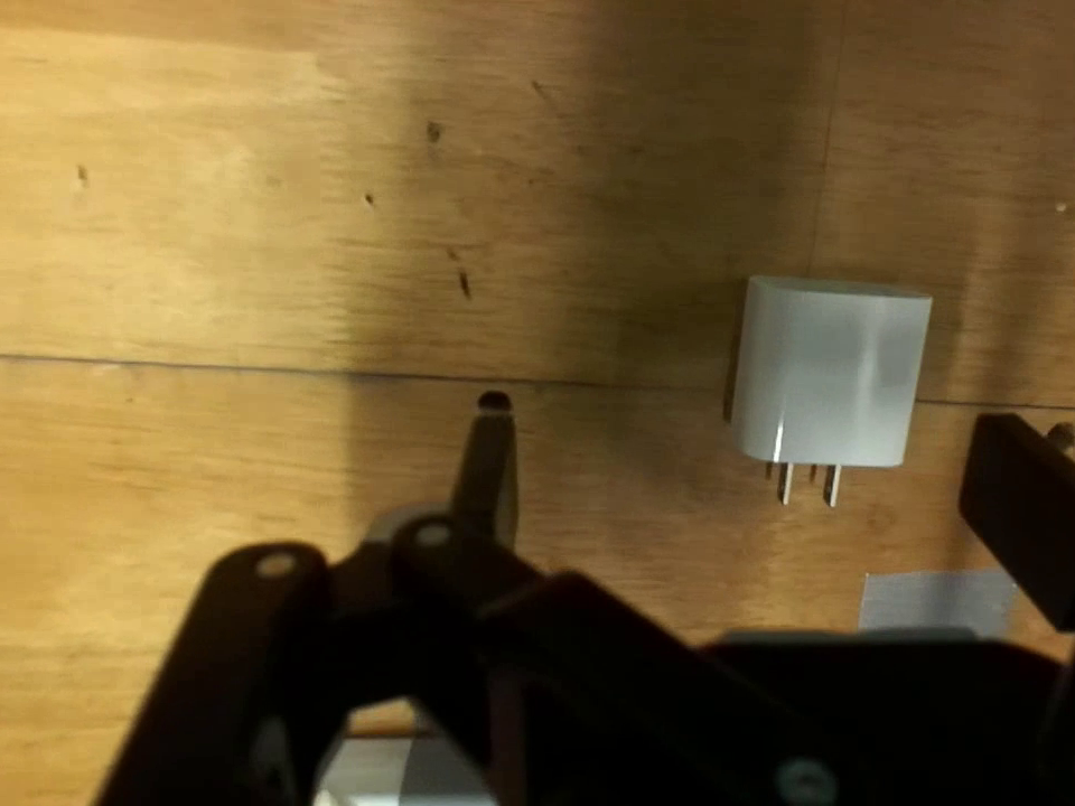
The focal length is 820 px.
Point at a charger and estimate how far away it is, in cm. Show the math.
Position in the image: (830, 375)
Opposite edges: (808, 466), (839, 282)
Apparent size = √((839 − 808)² + (466 − 282)²) = 187 px
True size ≈ 4.6 cm
Distance from the camera = focal length × true size ÷ apparent size = 820 × 4.6 ÷ 187 = 20.2 cm
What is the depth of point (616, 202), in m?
0.21
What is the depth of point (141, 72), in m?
0.19
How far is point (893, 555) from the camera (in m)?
0.24
